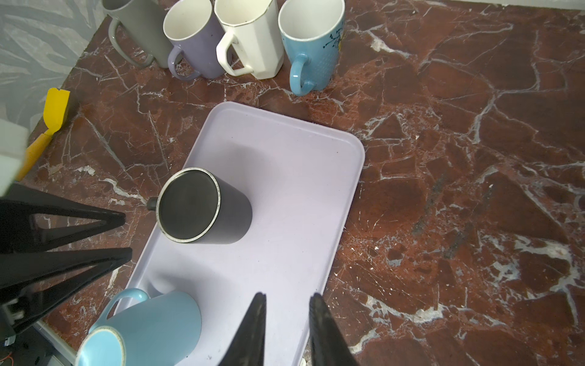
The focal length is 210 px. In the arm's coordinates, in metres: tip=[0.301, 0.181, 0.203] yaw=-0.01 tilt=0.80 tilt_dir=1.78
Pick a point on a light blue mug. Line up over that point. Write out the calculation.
Light blue mug: at (311, 20)
Spot straight below the gripper: (314, 270)
Gap right in the image ≈ 0.019 m
Gap up in the image ≈ 0.312 m
Image right, in the arm's axes = (cos(yaw), sin(yaw)) = (cos(-0.01), sin(-0.01)) = (1.000, -0.010)
Image up, in the arm's axes = (-sin(yaw), cos(yaw)) = (0.010, 1.000)
Move = gap right × image right + gap up × image up = 0.019 × (1.000, -0.010) + 0.312 × (0.010, 1.000) = (0.022, 0.312) m
New position = tip + move = (0.301, 0.181) + (0.022, 0.312) = (0.323, 0.493) m
Length of the move = √(0.022² + 0.312²) = 0.313 m
Lined up to begin with (within 0.02 m)? 0.313 ≥ 0.02, so no
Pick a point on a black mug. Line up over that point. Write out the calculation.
Black mug: at (192, 223)
Spot straight below the gripper: (314, 270)
Gap right in the image ≈ -0.125 m
Gap up in the image ≈ 0.052 m
Image right, in the arm's axes = (cos(yaw), sin(yaw)) = (cos(-0.01), sin(-0.01)) = (1.000, -0.010)
Image up, in the arm's axes = (-sin(yaw), cos(yaw)) = (0.010, 1.000)
Move = gap right × image right + gap up × image up = -0.125 × (1.000, -0.010) + 0.052 × (0.010, 1.000) = (-0.124, 0.053) m
New position = tip + move = (0.301, 0.181) + (-0.124, 0.053) = (0.177, 0.234) m
Length of the move = √((-0.124)² + 0.053²) = 0.135 m
Lined up to begin with (within 0.02 m)? 0.135 ≥ 0.02, so no
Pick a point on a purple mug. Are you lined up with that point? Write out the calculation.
Purple mug: at (192, 23)
Spot straight below the gripper: (314, 270)
Gap right in the image ≈ -0.186 m
Gap up in the image ≈ 0.379 m
Image right, in the arm's axes = (cos(yaw), sin(yaw)) = (cos(-0.01), sin(-0.01)) = (1.000, -0.010)
Image up, in the arm's axes = (-sin(yaw), cos(yaw)) = (0.010, 1.000)
Move = gap right × image right + gap up × image up = -0.186 × (1.000, -0.010) + 0.379 × (0.010, 1.000) = (-0.182, 0.381) m
New position = tip + move = (0.301, 0.181) + (-0.182, 0.381) = (0.119, 0.562) m
Length of the move = √((-0.182)² + 0.381²) = 0.422 m
Lined up (within 0.02 m)? 0.422 ≥ 0.02, so no
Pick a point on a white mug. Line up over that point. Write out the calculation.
White mug: at (244, 29)
Spot straight below the gripper: (314, 270)
Gap right in the image ≈ -0.067 m
Gap up in the image ≈ 0.281 m
Image right, in the arm's axes = (cos(yaw), sin(yaw)) = (cos(-0.01), sin(-0.01)) = (1.000, -0.010)
Image up, in the arm's axes = (-sin(yaw), cos(yaw)) = (0.010, 1.000)
Move = gap right × image right + gap up × image up = -0.067 × (1.000, -0.010) + 0.281 × (0.010, 1.000) = (-0.064, 0.282) m
New position = tip + move = (0.301, 0.181) + (-0.064, 0.282) = (0.237, 0.463) m
Length of the move = √((-0.064)² + 0.282²) = 0.289 m
Lined up to begin with (within 0.02 m)? 0.289 ≥ 0.02, so no
